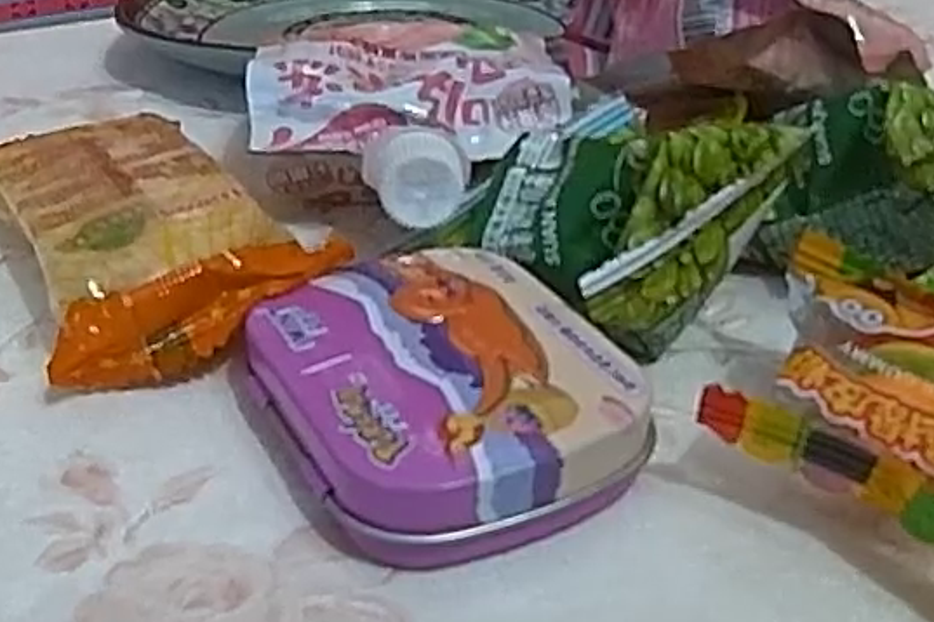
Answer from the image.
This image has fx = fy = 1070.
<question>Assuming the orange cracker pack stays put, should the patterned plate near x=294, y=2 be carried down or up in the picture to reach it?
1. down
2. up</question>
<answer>1</answer>
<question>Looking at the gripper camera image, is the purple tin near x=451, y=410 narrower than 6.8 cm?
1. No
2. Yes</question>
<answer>2</answer>
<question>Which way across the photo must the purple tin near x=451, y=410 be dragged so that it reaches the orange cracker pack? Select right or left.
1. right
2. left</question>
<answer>2</answer>
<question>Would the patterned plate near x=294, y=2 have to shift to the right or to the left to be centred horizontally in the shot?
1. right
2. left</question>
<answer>1</answer>
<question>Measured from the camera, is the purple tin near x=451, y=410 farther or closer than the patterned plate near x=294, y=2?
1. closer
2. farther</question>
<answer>1</answer>
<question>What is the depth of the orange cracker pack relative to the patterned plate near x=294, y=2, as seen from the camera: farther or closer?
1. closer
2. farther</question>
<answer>1</answer>
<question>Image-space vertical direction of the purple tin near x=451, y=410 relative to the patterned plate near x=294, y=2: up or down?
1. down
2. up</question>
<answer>1</answer>
